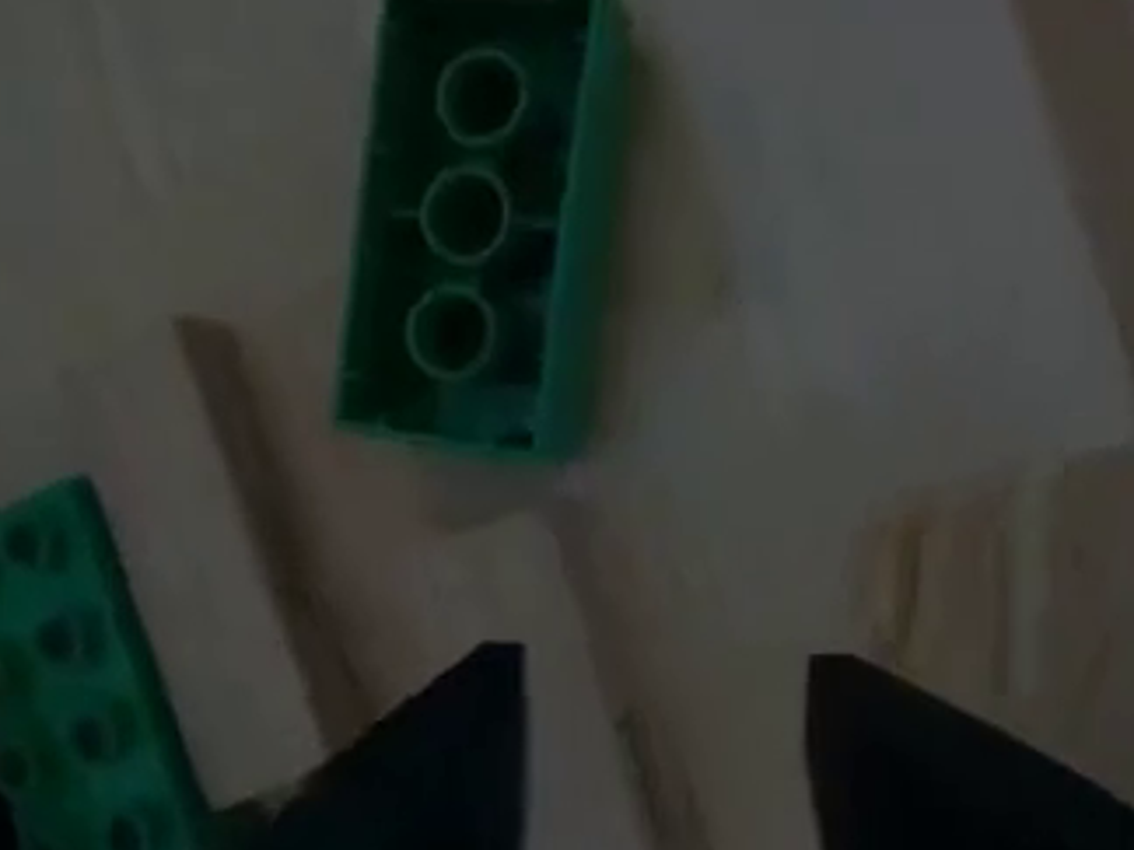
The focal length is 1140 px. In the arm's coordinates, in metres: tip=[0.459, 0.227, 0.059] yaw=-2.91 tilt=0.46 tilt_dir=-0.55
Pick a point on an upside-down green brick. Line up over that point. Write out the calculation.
Upside-down green brick: pixel (474, 208)
Spot straight below the gripper: (782, 602)
Offset right in the image ≈ -0.040 m
Offset up in the image ≈ 0.056 m
Image right, in the arm's axes = (cos(yaw), sin(yaw)) = (cos(-2.91), sin(-2.91)) = (-0.973, -0.230)
Image up, in the arm's axes = (-sin(yaw), cos(yaw)) = (0.230, -0.973)
Move = offset right × image right + offset up × image up = -0.040 × (-0.973, -0.230) + 0.056 × (0.230, -0.973) = (0.052, -0.045) m
Target = tip + move = (0.459, 0.227) + (0.052, -0.045) = (0.511, 0.182) m
Distance to move = √(0.052² + (-0.045)²) = 0.069 m
Lined up before the move (within 0.02 m)? 0.069 ≥ 0.02, so no
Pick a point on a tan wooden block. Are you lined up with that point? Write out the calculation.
Tan wooden block: pixel (876, 243)
Spot straight below the gripper: (782, 602)
Offset right in the image ≈ 0.013 m
Offset up in the image ≈ 0.051 m
Image right, in the arm's axes = (cos(yaw), sin(yaw)) = (cos(-2.91), sin(-2.91)) = (-0.973, -0.230)
Image up, in the arm's axes = (-sin(yaw), cos(yaw)) = (0.230, -0.973)
Move = offset right × image right + offset up × image up = 0.013 × (-0.973, -0.230) + 0.051 × (0.230, -0.973) = (-0.001, -0.053) m
Target = tip + move = (0.459, 0.227) + (-0.001, -0.053) = (0.458, 0.174) m
Distance to move = √((-0.001)² + (-0.053)²) = 0.053 m
Lined up (within 0.02 m)? 0.053 ≥ 0.02, so no
